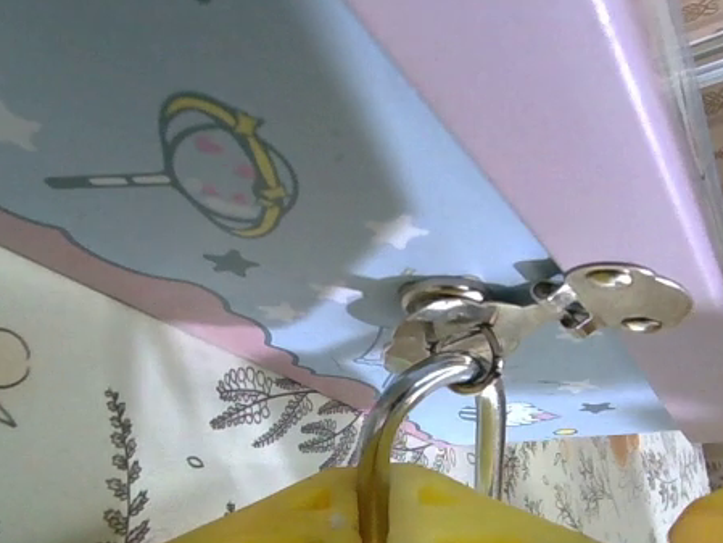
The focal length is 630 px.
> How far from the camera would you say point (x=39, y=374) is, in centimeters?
approx. 7.9 cm
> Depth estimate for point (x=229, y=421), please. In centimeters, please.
approx. 10.4 cm
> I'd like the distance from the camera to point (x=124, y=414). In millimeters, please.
approx. 88 mm
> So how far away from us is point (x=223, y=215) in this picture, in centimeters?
approx. 6.5 cm
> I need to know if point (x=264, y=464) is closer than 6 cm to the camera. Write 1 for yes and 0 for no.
0
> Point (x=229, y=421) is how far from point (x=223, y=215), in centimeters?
approx. 5.0 cm
